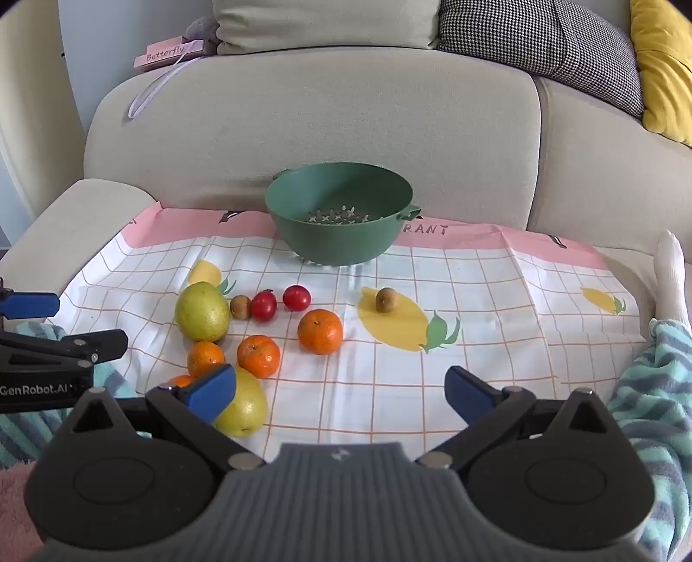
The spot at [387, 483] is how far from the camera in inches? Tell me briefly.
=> Roughly 1.9 inches from the viewpoint.
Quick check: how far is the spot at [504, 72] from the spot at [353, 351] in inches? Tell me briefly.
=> Roughly 21.3 inches.
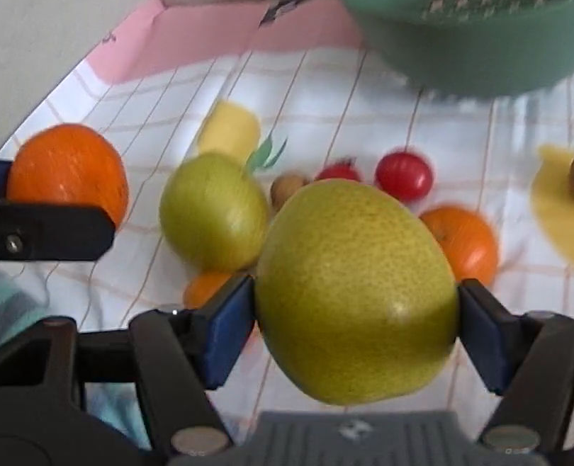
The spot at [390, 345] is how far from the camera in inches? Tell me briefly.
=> Roughly 4.6 inches from the viewpoint.
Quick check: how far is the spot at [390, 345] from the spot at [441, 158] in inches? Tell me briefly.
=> Roughly 7.9 inches.
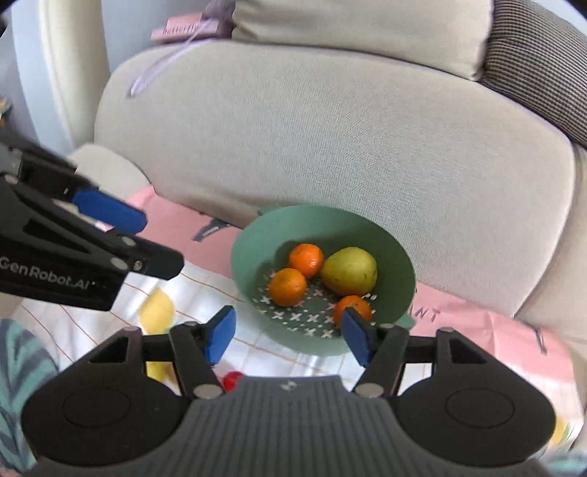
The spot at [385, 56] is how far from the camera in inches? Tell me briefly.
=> Roughly 11.7 inches from the viewpoint.
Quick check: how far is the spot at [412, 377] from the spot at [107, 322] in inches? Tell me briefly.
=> Roughly 14.5 inches.
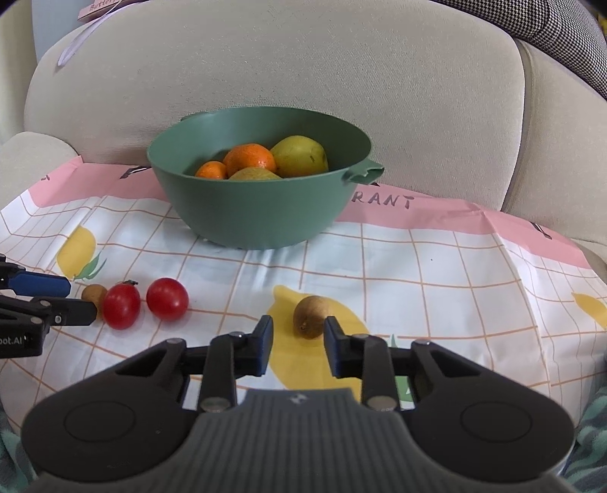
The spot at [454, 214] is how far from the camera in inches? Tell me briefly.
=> Roughly 11.1 inches from the viewpoint.
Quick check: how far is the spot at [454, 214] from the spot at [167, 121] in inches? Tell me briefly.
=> Roughly 15.5 inches.
